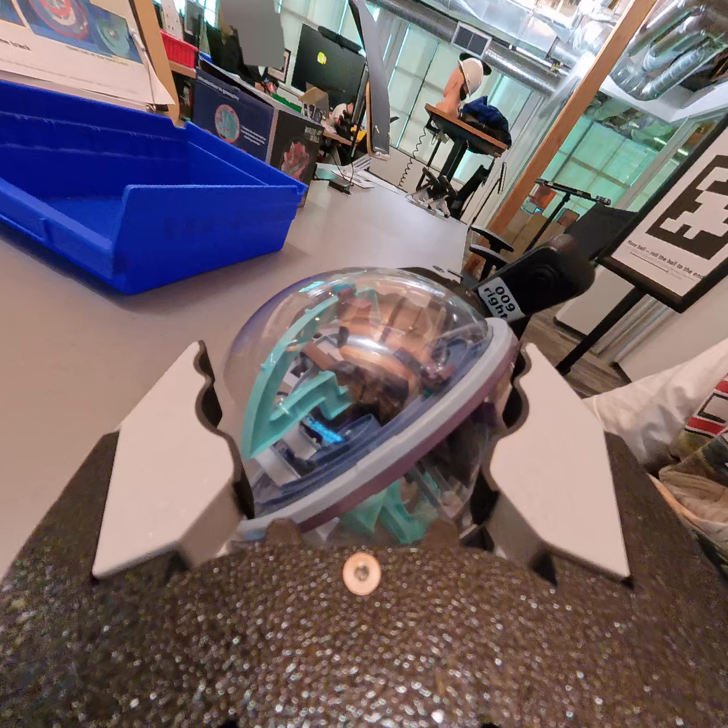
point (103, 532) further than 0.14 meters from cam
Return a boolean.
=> false
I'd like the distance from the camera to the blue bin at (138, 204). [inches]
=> 9.2 inches
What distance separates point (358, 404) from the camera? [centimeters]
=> 11.8 centimeters
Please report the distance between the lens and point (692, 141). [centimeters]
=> 363.7 centimeters
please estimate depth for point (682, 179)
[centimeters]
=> 62.0 centimeters
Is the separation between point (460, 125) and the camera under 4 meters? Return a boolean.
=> true
